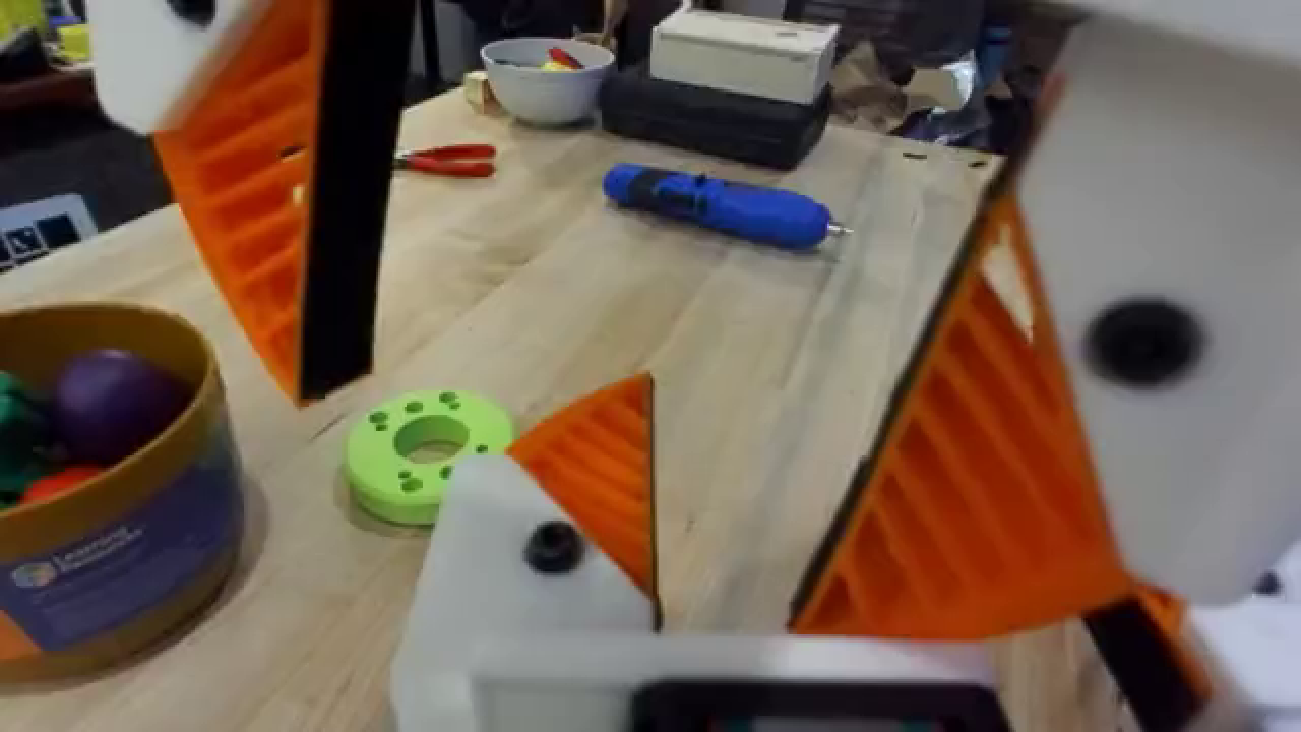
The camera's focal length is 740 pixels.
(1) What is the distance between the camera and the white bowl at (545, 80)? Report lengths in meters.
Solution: 0.801 m
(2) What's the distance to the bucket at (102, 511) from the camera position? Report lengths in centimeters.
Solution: 25.2 cm
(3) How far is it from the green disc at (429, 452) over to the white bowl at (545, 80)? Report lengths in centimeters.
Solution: 53.6 cm
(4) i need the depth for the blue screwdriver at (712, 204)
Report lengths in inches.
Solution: 25.0 in
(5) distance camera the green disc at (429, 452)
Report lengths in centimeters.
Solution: 40.4 cm
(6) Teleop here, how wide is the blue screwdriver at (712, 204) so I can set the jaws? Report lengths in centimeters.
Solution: 4.5 cm
